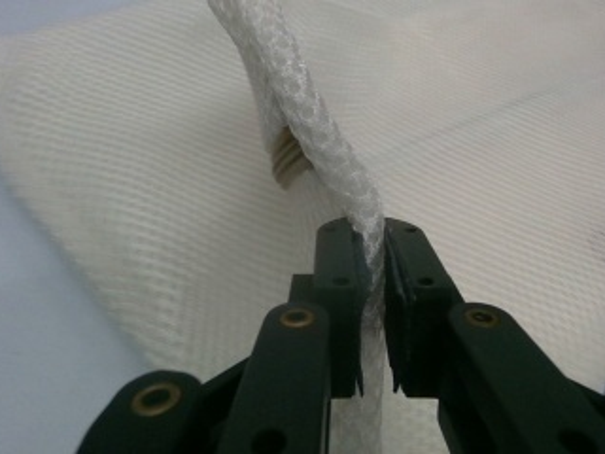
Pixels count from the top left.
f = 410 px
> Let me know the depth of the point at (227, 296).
149mm
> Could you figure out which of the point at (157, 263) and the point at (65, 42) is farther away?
the point at (65, 42)
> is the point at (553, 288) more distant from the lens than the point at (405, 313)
yep
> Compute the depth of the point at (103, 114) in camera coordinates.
176mm
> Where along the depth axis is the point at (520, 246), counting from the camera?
180mm
